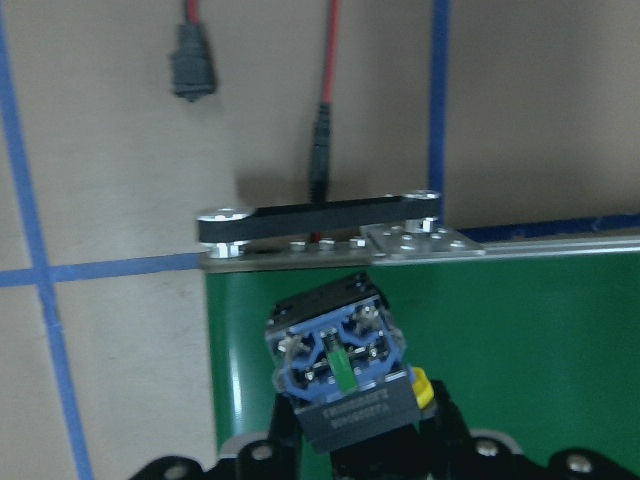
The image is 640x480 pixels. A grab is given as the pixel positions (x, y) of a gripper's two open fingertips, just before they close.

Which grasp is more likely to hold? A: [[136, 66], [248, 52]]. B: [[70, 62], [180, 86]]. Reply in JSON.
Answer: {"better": "A", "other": "finger_hits_object"}

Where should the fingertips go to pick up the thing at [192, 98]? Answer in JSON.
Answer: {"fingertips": [[153, 61], [233, 61]]}

